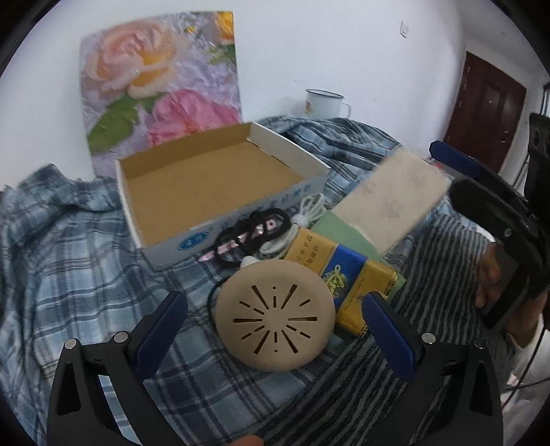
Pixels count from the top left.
1. depth from camera for the spot at (x=248, y=70)
(in centimetres)
40.3cm
2. I'd like the distance from the camera to the spot at (x=349, y=232). (in centimetres)
17.2cm
3. The spot at (x=178, y=352) — depth, in centimetres?
13.0cm
